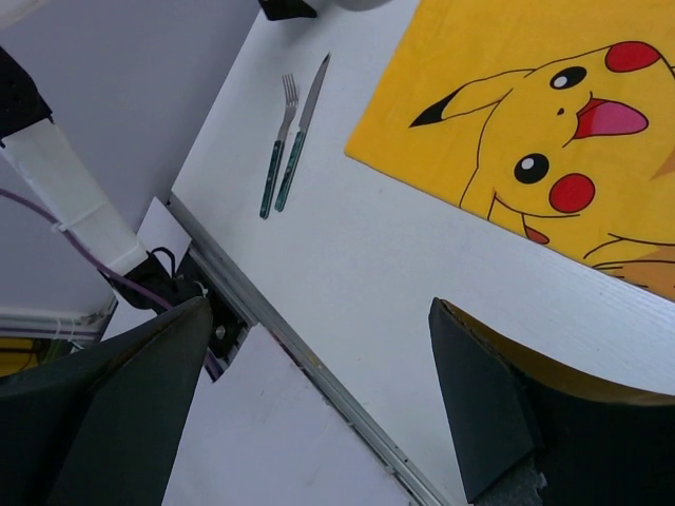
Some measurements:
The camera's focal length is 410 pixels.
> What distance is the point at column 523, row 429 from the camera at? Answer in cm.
~7.6 centimeters
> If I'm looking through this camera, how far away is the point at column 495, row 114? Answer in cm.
~40.8 centimeters
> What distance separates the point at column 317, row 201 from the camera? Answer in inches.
~21.3 inches
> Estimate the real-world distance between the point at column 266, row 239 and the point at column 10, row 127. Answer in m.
~0.308 meters
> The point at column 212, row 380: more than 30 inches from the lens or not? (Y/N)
N
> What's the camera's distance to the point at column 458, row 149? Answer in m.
~0.425 meters
